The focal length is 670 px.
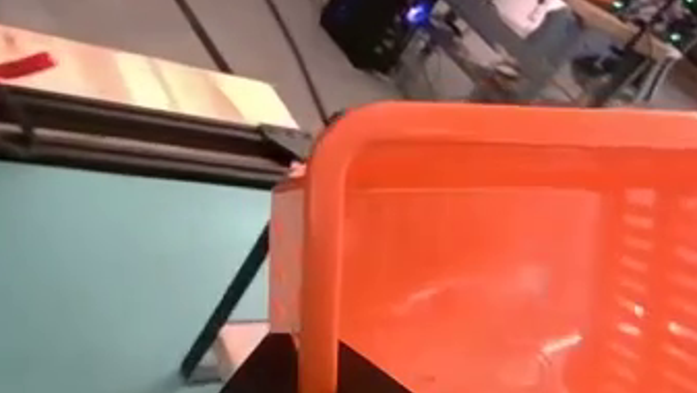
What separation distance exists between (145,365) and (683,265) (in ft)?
0.82

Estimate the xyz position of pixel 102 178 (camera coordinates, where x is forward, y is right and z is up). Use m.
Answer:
(0.416, -0.157, 0.012)

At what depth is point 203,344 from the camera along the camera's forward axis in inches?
13.81

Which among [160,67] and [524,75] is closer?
[160,67]

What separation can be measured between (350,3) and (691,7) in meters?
1.40

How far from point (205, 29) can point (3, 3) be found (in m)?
0.76

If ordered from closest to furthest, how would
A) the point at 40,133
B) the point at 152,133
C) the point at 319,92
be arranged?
the point at 40,133 → the point at 152,133 → the point at 319,92

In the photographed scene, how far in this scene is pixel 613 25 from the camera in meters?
2.86

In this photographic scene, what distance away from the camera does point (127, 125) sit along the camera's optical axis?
455mm

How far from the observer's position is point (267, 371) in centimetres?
8.8

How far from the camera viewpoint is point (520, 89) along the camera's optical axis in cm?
303.9

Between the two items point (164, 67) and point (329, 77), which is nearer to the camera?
point (164, 67)

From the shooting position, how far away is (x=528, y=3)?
317.1cm

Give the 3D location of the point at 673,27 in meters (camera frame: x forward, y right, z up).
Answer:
(3.075, 1.317, 0.684)

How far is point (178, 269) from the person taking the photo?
400 mm

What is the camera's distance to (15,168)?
380 millimetres

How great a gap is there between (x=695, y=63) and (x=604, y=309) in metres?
3.62

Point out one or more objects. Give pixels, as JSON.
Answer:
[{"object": "orange basket", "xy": [586, 303]}]
